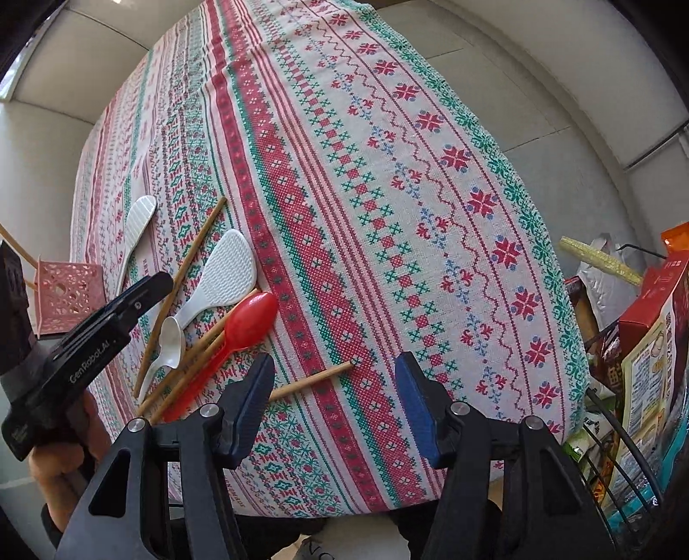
The distance from the camera to the surface at 391,219 comes out to 137 mm.
The photo places the surface at 327,188 at a depth of 149 mm.
From where the picture was taken, the surface at 170,386 is about 197 mm away.
The real-world distance between the surface at 301,365 and the surface at 170,386 is approximately 144 mm.
In the real scene, the surface at 231,136 and the surface at 391,219 are separated by 146 mm, point to point.
Between the surface at 451,182 and the surface at 231,136, the greater distance from the camera belongs to the surface at 231,136.
The surface at 283,425 sits 162 mm from the camera.
Measured from the camera, the surface at 301,365 is 156 mm away.
